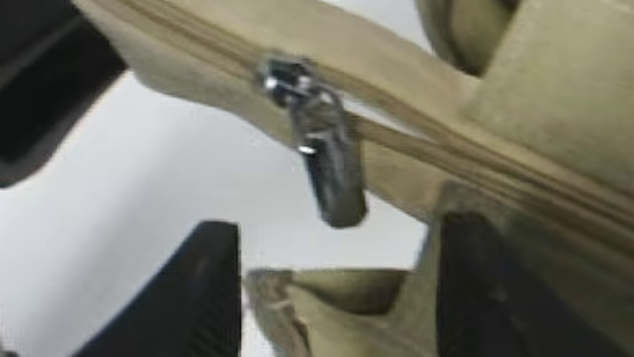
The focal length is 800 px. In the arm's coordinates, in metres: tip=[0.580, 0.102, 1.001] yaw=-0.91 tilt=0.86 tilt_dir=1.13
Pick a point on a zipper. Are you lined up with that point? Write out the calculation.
Zipper: pixel (475, 170)
Where the gripper would land if it went straight down: (408, 298)
Gap right in the image: about 0.016 m
Gap up in the image: about 0.021 m
Image right, in the arm's axes = (cos(yaw), sin(yaw)) = (cos(-0.91), sin(-0.91)) = (0.614, -0.790)
Image up, in the arm's axes = (-sin(yaw), cos(yaw)) = (0.790, 0.614)
Move = gap right * image right + gap up * image up = 0.016 * (0.614, -0.790) + 0.021 * (0.790, 0.614) = (0.026, 0.000) m
Target = tip + move = (0.580, 0.102) + (0.026, 0.000) = (0.606, 0.102) m
Length of the move = sqrt(0.026^2 + 0.000^2) = 0.026 m
Lined up (within 0.02 m)? 0.026 >= 0.02, so no
